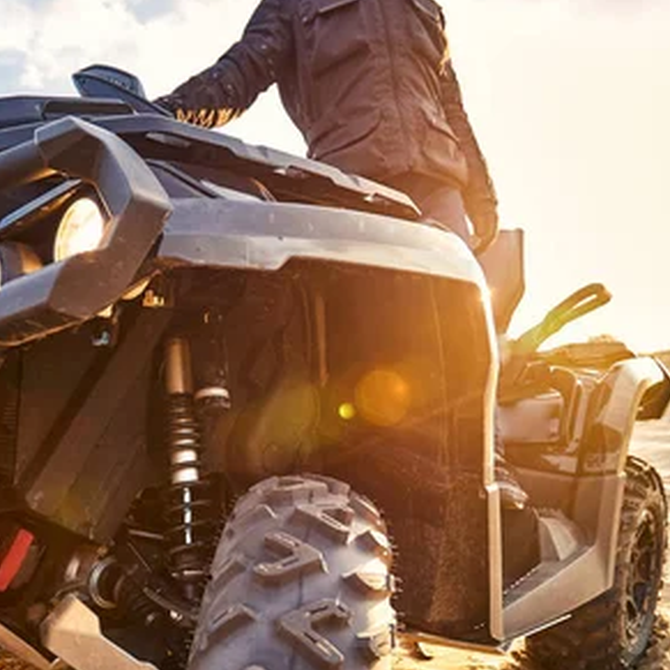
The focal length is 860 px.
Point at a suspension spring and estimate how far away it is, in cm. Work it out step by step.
Pixel: (187, 480)
Edge pixels: (178, 339), (194, 597)
Size in the image = √((194 - 178)² + (597 - 339)²) = 258 px
Real size ≈ 36.3 cm
Distance = focal length × real size / size in the image = 860 × 36.3 / 258 = 121.0 cm
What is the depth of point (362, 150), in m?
1.755
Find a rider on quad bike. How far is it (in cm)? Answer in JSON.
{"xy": [360, 51], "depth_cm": 179.9}
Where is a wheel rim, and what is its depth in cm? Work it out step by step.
Pixel: (643, 583)
Edge pixels: (634, 652), (650, 512)
Size in the image = √((650 - 634)² + (652 - 512)²) = 141 px
Real size ≈ 35.3 cm
Distance = focal length × real size / size in the image = 860 × 35.3 / 141 = 215.3 cm
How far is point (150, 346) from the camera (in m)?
1.202
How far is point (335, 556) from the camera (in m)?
0.968
